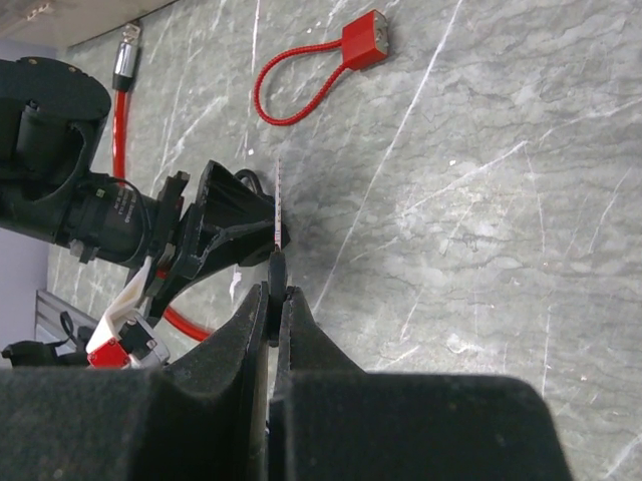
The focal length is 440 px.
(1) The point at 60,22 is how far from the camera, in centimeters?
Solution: about 54.6 centimeters
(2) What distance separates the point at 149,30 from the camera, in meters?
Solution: about 0.534 meters
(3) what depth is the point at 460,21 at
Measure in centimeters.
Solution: about 29.8 centimeters
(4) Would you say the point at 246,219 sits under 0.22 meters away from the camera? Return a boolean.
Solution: false
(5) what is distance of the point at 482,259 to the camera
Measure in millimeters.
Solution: about 293 millimeters
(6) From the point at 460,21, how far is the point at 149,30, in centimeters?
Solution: about 40.7 centimeters
